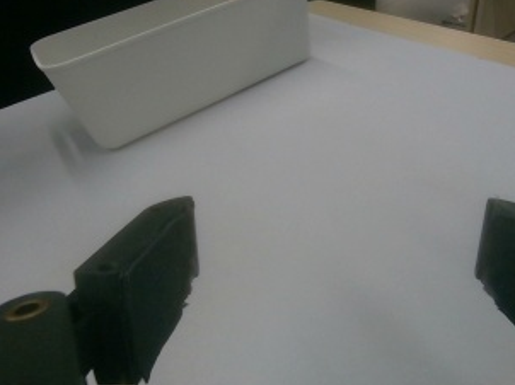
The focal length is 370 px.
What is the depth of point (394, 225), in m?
0.25
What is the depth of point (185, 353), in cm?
20.5
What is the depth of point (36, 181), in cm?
34.6
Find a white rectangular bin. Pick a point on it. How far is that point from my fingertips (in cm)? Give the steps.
Where the fingertips would meet: pixel (331, 221), depth ≈ 11.2 cm
White rectangular bin: pixel (154, 60), depth ≈ 33.8 cm
Forward = object depth − fingertip depth = 33.8 − 11.2 = 22.6 cm
Right of the fingertips ≈ -14.4 cm
Down from the fingertips ≈ -13.1 cm
Straight-line distance = √(forward² + right² + down²) = √(22.6² + (-14.4)² + (-13.1)²) = 29.8 cm
